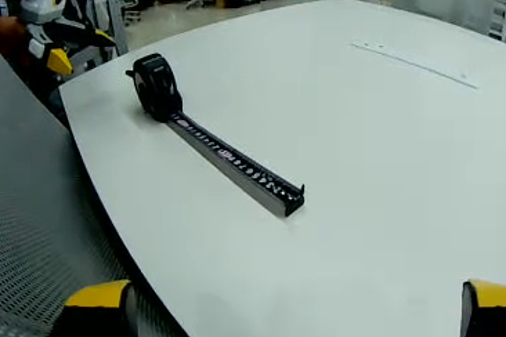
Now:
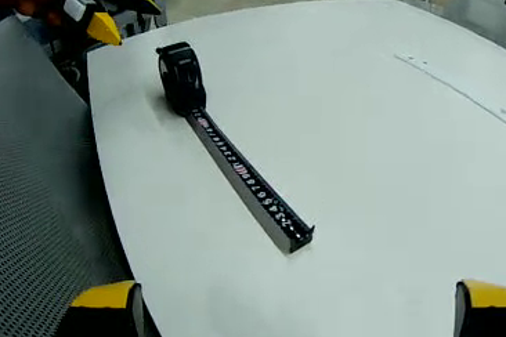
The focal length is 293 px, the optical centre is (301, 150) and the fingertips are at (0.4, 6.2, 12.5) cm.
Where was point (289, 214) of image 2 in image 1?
[279, 182]
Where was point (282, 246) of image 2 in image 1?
[277, 211]
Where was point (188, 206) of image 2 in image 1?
[180, 193]
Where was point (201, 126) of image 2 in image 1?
[181, 127]
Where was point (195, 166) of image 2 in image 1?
[180, 161]
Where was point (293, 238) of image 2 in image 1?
[287, 201]
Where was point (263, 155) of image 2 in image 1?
[245, 140]
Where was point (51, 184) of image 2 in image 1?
[44, 186]
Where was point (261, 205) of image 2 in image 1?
[251, 179]
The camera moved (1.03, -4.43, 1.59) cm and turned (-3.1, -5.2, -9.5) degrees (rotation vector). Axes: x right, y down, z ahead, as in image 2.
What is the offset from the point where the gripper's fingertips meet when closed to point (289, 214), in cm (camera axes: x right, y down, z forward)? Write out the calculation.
Match in image 1: (279, 182)
Lens distortion: small
Corrected for the turn = (279, 182) rotated by (3.1, 5.2, 9.5) degrees = (302, 164)
Shift in y = 164 − 214 = -50 px
Pixels from centre = 164 − 150 = 14 px
Depth = (focal length × move down − pixels from centre × move ahead) ÷ shift = (293 × (-4.43) − 14 × 1.59) ÷ (-50) = (-1297.99 − 22.26) ÷ (-50) = -1320.25 ÷ (-50) = 26.4 cm
Right of the camera = (x − centre x) × depth ÷ focal length = (289 − 301) × 26.4 ÷ 293 = -1.1 cm
Down from the camera = (y − centre y) × depth ÷ focal length = (214 − 150) × 26.4 ÷ 293 = 5.8 cm
From the fingertips = (right, down, depth) − fingertips = (-1.1, 5.8, 26.4) − (0.4, 6.2, 12.5) = (-1.5, -0.4, 13.9) cm
Between the fingers? no
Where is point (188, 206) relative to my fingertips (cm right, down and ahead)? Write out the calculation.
Match in image 1: (180, 193)
Lens distortion: small
Corrected for the turn = (180, 193) rotated by (3.1, 5.2, 9.5) degrees = (207, 158)
Shift in y = 158 − 206 = -48 px
Pixels from centre = 158 − 150 = 8 px
Depth = (focal length × move down − pixels from centre × move ahead) ÷ shift = (293 × (-4.43) − 8 × 1.59) ÷ (-48) = (-1297.99 − 12.72) ÷ (-48) = -1310.71 ÷ (-48) = 27.3 cm
Right of the camera ≈ -11.2 cm
Down from the camera ≈ 5.6 cm
From the fingertips = (right, down, depth) − fingertips = (-11.2, 5.6, 27.3) − (0.4, 6.2, 12.5) = (-11.6, -0.6, 14.8) cm
Between the fingers? no
